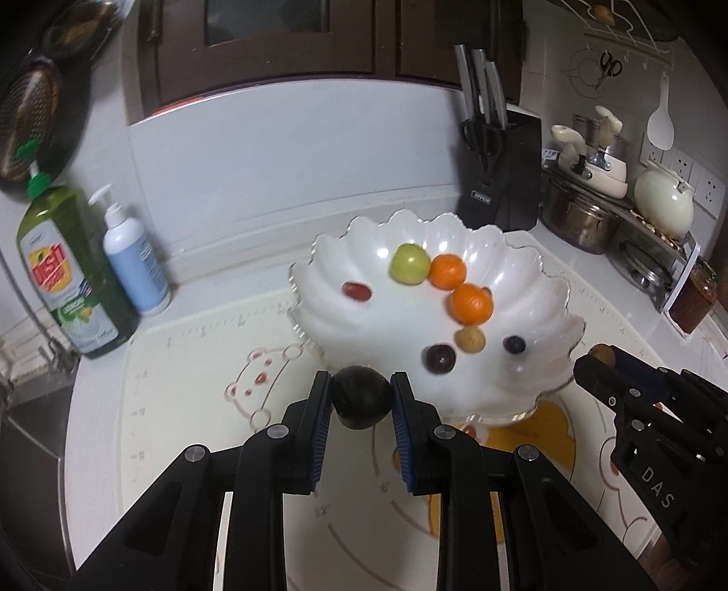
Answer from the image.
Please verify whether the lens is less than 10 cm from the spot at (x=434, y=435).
Yes.
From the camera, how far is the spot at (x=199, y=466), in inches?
Roughly 2.3 in.
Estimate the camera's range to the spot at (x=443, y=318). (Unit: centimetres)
Close to 29.6 cm.
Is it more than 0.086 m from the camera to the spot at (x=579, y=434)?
Yes.
